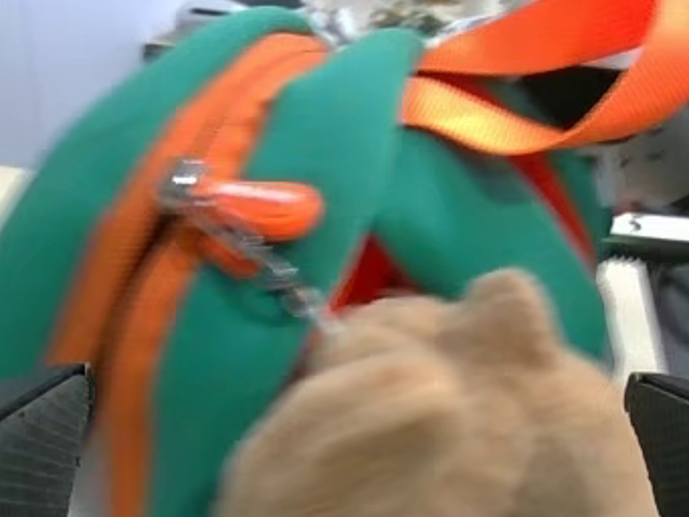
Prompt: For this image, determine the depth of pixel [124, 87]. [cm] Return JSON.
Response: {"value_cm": 15.3}

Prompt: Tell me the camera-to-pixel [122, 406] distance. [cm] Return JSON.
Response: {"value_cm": 11.8}

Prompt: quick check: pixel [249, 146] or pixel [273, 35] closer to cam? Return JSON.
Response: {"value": "pixel [249, 146]"}

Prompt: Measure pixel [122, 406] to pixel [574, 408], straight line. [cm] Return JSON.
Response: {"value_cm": 6.5}

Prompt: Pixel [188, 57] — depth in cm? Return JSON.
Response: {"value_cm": 15.9}

